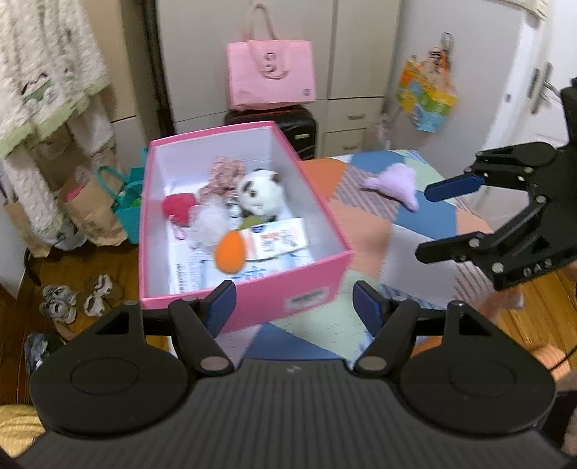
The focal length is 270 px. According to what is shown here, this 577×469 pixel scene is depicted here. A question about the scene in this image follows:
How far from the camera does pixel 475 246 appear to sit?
14.3cm

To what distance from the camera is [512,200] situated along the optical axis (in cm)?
101.8

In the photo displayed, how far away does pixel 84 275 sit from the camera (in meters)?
1.03

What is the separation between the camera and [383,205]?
0.47 meters

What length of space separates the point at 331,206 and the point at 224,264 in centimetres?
22.1

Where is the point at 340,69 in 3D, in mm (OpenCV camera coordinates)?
(221, -701, 1072)

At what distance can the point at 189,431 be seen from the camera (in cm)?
3.5

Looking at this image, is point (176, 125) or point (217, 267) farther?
point (176, 125)

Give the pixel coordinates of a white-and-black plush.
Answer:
[260, 193]

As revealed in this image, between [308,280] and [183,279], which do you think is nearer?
[308,280]

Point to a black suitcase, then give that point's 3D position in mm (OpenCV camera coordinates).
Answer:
[299, 130], at (31, -350, 975)

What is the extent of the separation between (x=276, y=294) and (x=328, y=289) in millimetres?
66

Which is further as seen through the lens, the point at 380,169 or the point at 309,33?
the point at 309,33

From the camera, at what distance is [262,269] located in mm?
345

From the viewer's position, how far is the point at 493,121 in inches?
27.13

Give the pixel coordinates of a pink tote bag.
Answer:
[271,72]

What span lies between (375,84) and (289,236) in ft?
3.86

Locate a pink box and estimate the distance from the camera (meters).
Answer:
(274, 289), 0.251 meters

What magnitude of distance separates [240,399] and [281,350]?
0.27 metres

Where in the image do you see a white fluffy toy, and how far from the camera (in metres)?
[211, 220], 0.347 metres

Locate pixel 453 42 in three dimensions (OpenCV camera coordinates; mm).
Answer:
(630, -705, 731)

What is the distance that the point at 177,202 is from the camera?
38.9 centimetres

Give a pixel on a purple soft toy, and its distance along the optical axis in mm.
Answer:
(395,180), 465 mm
